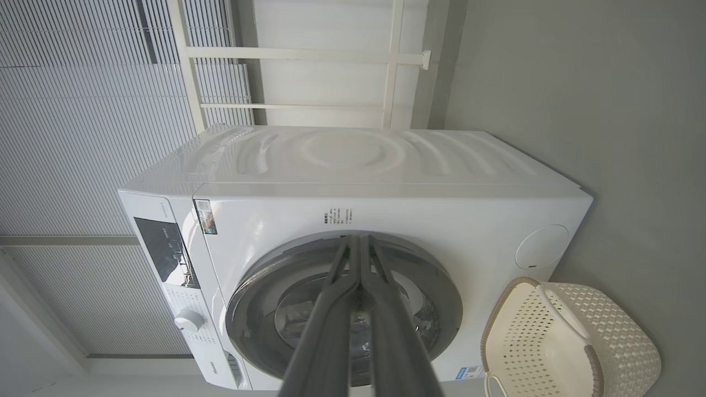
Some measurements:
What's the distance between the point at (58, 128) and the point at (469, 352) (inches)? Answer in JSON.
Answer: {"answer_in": 82.0}
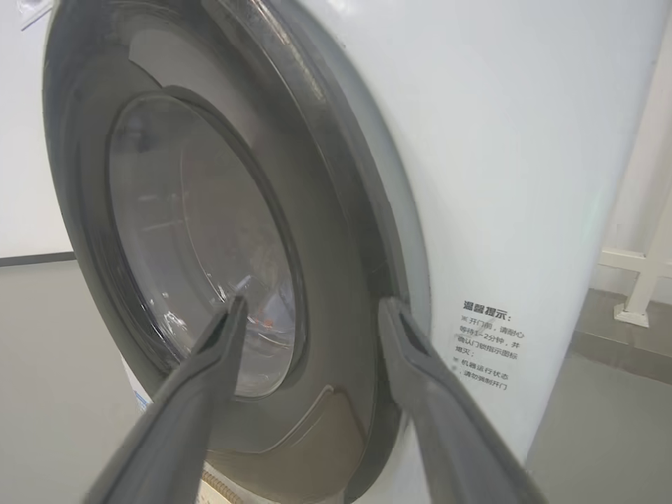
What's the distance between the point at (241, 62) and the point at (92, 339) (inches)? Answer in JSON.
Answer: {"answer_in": 44.5}
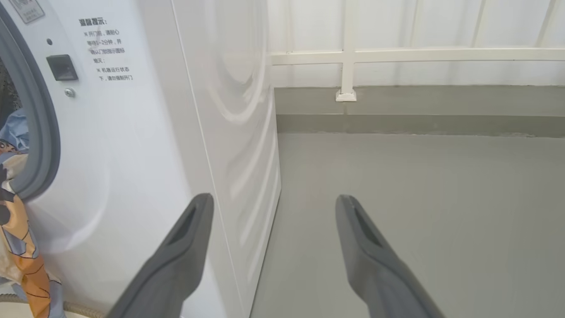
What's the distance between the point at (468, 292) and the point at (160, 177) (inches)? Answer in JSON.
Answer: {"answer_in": 22.6}
